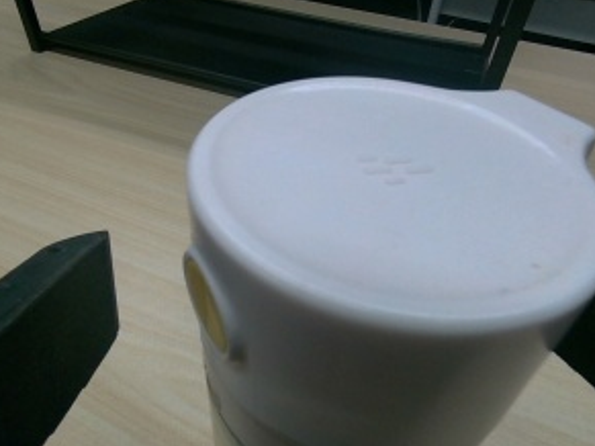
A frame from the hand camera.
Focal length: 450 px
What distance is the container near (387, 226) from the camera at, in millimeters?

58 millimeters

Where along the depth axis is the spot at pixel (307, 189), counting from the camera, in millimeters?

62 millimeters

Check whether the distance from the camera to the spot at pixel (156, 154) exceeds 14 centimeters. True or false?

True

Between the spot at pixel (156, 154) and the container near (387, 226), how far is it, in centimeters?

27.7 centimeters

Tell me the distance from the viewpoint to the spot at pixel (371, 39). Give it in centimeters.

49.1 centimeters

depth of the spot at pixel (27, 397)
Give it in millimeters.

62 millimeters

